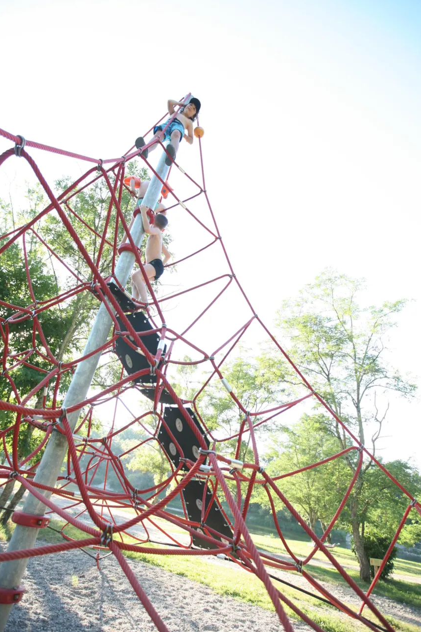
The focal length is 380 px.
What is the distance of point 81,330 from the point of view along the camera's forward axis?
10.3m

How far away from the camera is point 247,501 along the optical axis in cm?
316

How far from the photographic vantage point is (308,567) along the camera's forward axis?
12.3m

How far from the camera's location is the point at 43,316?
9.40 meters

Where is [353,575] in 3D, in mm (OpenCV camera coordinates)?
(4270, 7757, 11639)

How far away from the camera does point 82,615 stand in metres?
4.29

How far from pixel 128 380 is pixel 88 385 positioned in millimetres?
392

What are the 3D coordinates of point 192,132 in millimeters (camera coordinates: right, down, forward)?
(-229, -2291, 4633)

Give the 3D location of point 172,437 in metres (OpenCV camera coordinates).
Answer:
(-0.40, 1.27, 3.95)

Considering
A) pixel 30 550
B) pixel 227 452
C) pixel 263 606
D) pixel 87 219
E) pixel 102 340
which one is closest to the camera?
pixel 30 550

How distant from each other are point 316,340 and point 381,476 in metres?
4.37

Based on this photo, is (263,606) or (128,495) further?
(263,606)

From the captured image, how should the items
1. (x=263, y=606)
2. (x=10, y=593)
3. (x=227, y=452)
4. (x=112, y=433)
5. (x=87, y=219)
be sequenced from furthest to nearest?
1. (x=227, y=452)
2. (x=87, y=219)
3. (x=263, y=606)
4. (x=112, y=433)
5. (x=10, y=593)

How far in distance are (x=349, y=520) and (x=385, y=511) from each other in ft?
4.25

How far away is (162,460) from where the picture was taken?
20.2 m

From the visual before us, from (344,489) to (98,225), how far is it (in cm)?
1098

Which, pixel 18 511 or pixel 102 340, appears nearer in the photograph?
pixel 18 511

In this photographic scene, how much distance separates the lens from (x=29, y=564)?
5.91 meters

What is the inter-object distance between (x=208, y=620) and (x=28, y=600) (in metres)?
2.22

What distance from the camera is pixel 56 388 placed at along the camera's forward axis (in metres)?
4.18

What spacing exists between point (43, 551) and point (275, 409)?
2.62 m

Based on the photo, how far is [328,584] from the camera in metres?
10.2

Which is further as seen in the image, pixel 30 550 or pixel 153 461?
pixel 153 461
